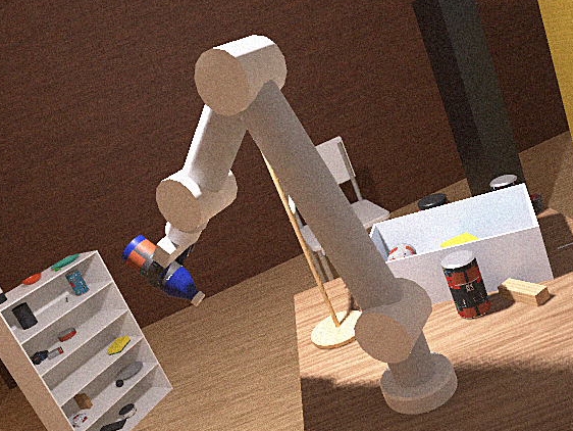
lens-to-block at 523,292 distance	1.0 metres
distance from camera to the can at 466,284	1.0 metres
more remote of the surface at 542,404 and the surface at 373,228	the surface at 373,228
distance camera to the surface at 399,222	1.4 metres
